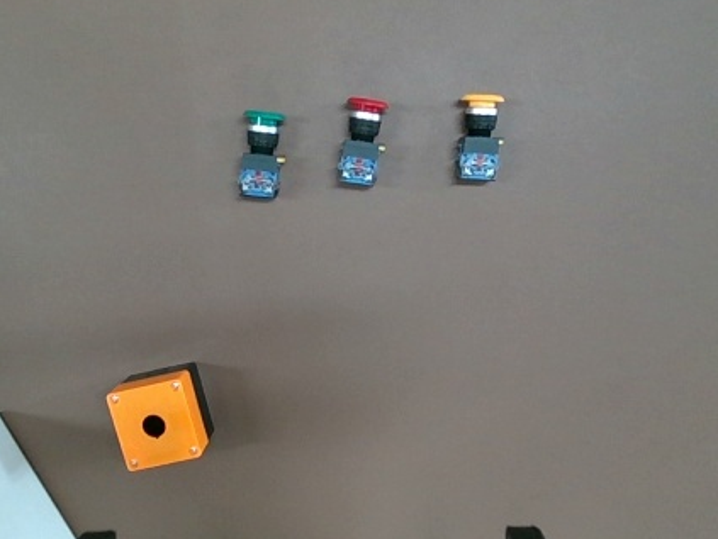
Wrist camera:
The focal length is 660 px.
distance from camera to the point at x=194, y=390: 62.6 centimeters
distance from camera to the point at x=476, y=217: 63.8 centimeters
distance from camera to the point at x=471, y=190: 63.5 centimeters
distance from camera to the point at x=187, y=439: 60.0 centimeters
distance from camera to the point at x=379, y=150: 60.6 centimeters
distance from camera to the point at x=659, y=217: 63.9 centimeters
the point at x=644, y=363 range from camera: 65.7 centimeters
